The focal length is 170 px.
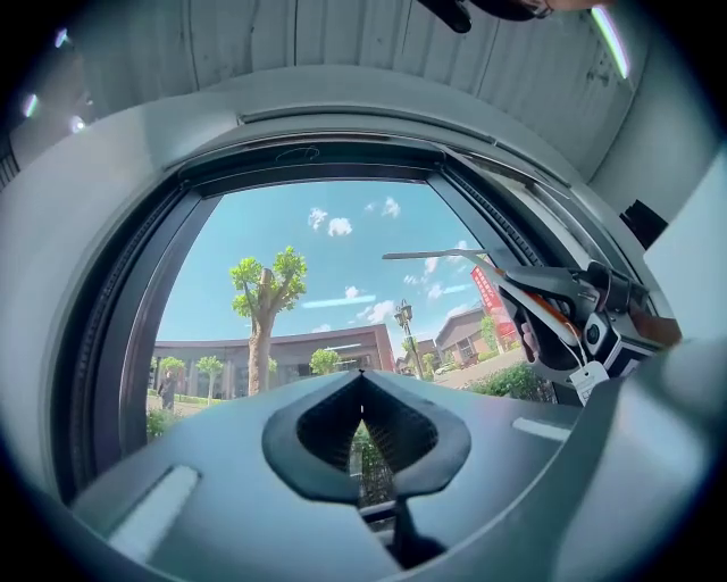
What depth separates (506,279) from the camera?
0.165m

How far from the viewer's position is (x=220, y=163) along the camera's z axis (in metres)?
0.308

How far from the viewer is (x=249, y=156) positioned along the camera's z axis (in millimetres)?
322

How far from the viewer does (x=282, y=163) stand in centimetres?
34.6
